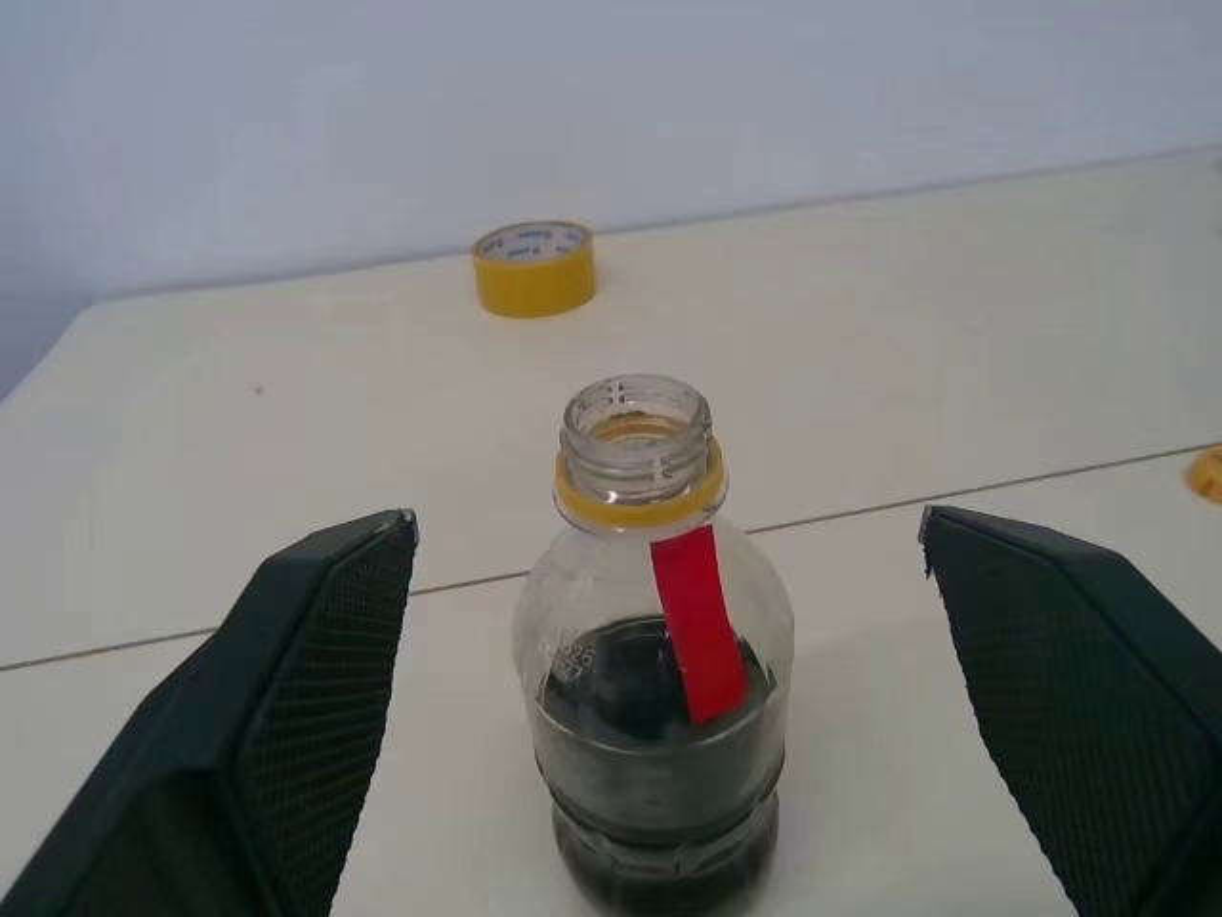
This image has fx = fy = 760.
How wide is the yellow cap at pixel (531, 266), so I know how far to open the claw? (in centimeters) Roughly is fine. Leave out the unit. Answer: 8
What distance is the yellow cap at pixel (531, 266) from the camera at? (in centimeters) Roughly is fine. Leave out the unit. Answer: 49
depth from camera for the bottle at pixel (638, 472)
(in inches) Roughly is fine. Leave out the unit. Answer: 5
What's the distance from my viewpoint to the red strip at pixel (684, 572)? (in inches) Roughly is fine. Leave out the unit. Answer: 6
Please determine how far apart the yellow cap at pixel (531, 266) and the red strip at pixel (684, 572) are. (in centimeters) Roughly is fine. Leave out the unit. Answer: 38
